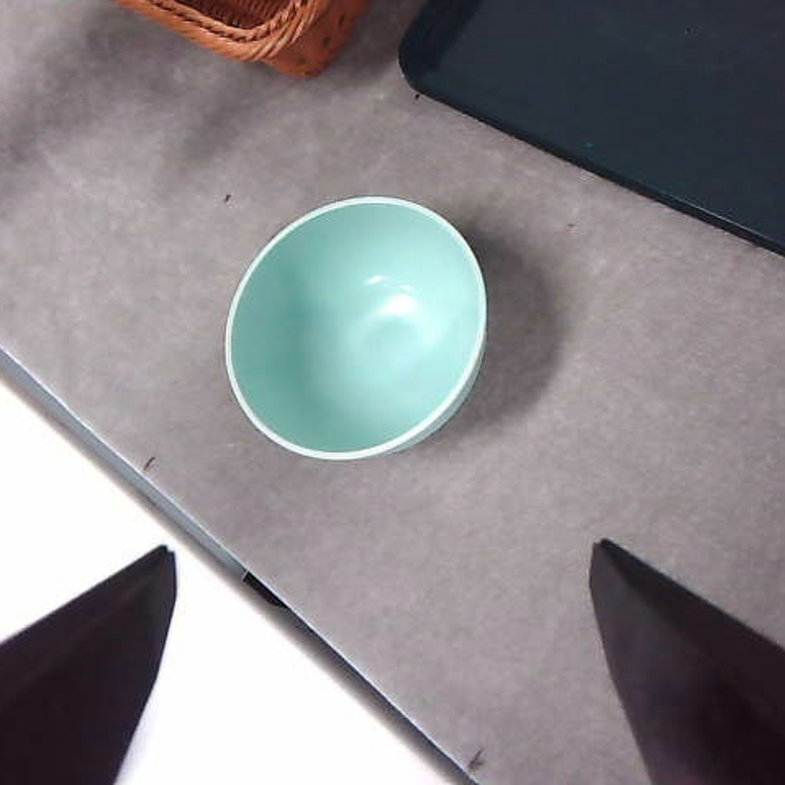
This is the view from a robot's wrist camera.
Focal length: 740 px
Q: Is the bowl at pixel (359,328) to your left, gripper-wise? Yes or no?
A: yes
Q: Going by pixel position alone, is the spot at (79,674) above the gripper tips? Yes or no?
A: no
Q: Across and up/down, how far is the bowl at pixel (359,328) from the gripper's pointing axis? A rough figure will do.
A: 1 cm to the left; 3 cm down
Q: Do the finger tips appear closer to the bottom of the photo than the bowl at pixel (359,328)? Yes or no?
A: yes
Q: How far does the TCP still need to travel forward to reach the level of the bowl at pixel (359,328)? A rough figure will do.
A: 25 cm
